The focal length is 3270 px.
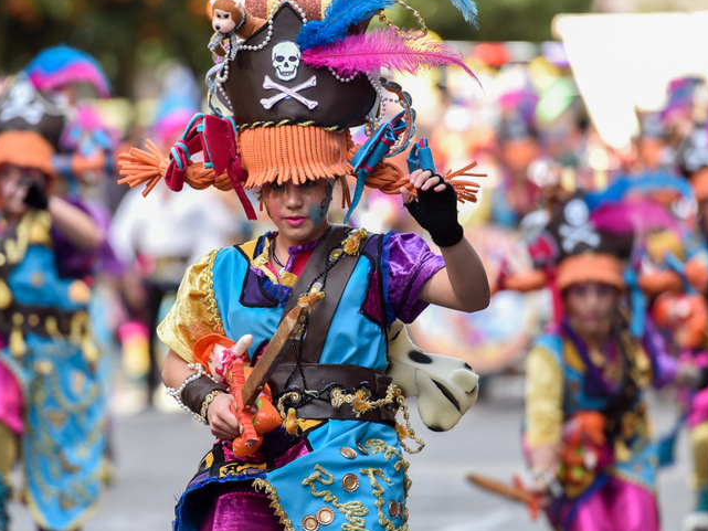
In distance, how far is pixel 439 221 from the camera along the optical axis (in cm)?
749

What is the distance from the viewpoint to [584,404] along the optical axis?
11765 mm

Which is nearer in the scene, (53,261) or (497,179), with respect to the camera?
(53,261)

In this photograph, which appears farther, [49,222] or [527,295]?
[527,295]

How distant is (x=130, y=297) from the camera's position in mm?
29729

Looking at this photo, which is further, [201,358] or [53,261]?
[53,261]

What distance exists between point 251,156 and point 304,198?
21 cm

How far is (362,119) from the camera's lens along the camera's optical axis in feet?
27.5

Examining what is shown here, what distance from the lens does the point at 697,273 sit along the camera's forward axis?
13.6 metres

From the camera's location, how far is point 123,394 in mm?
29376

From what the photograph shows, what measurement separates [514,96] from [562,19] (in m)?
9.13

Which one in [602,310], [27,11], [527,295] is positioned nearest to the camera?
[602,310]

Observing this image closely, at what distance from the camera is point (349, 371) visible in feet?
25.9

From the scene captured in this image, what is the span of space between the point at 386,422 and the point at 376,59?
0.89 meters

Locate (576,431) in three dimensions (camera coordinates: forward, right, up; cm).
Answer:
(1161, 79, -59)

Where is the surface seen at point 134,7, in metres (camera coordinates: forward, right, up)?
(54.51, -3.66, 4.31)

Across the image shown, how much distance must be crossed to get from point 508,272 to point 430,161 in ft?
17.1

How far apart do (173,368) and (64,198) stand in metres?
4.71

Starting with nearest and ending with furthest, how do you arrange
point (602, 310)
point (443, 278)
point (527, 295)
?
point (443, 278)
point (602, 310)
point (527, 295)

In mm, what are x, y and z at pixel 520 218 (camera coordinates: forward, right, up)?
(29557, 1504, 428)

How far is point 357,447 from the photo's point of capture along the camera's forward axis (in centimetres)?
778

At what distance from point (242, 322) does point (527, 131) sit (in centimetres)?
2374

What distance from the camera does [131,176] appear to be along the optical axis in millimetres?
8618
